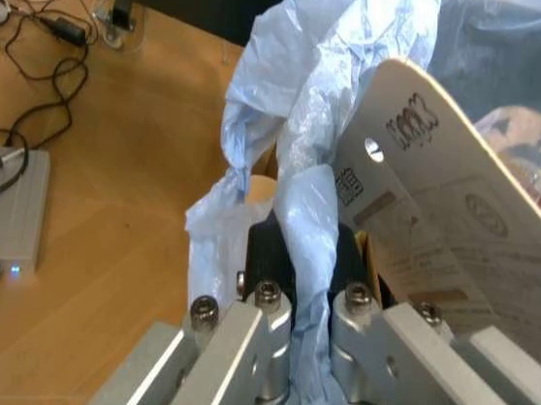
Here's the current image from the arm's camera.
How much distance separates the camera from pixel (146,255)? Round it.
About 87 cm.

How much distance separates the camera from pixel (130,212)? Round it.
About 91 cm.

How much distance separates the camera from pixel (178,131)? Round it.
About 112 cm.

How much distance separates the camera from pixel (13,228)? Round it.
About 73 cm.

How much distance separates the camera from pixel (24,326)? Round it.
About 69 cm.

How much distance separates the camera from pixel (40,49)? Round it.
About 104 cm.

